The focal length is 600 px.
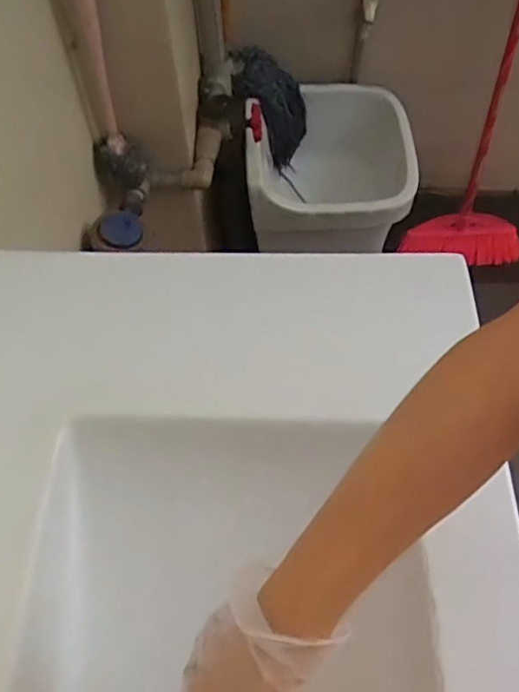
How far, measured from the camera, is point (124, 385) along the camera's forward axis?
48.6 cm

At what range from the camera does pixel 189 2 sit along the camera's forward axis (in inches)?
34.68

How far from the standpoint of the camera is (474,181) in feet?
4.660

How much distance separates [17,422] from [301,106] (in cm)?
93.8

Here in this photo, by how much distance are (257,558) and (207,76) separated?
834mm

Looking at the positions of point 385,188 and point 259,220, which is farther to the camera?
point 385,188

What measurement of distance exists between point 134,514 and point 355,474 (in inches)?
9.18

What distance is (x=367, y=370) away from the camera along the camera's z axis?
56.2cm

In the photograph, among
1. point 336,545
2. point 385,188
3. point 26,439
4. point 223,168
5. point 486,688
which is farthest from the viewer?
point 385,188

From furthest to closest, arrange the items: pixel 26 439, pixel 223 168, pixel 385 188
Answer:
1. pixel 385 188
2. pixel 223 168
3. pixel 26 439

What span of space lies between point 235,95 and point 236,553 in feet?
2.857

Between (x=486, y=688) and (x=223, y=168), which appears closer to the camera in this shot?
(x=486, y=688)

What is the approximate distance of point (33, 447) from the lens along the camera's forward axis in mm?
471

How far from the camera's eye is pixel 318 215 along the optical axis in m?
1.101

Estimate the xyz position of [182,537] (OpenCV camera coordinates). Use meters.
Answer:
(-0.062, 0.156, 0.501)

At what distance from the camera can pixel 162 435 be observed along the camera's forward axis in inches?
19.10

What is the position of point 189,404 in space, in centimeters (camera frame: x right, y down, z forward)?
(-5.5, 4.6, 48.0)

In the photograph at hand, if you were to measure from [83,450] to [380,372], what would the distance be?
0.883 feet

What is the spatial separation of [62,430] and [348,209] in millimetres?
767

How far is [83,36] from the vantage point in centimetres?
75.4

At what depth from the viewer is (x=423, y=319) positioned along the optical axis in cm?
54.6

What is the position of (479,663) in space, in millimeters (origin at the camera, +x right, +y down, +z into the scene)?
(139, 201, 388)

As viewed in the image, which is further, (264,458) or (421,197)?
(421,197)
